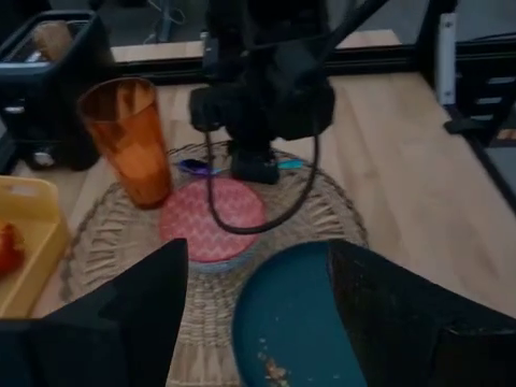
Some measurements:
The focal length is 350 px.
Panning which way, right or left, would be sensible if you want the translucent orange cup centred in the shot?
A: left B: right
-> A
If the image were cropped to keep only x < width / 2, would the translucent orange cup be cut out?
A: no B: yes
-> A
